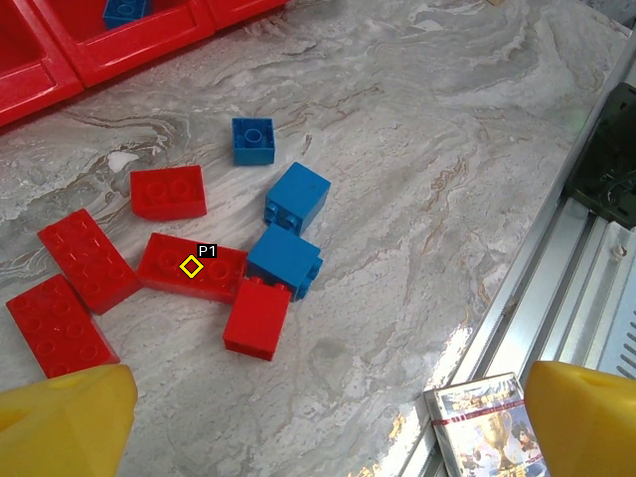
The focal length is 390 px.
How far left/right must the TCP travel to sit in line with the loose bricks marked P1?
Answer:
Left by 8.8cm.
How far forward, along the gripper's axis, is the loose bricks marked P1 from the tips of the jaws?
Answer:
Approximately 14.9cm.
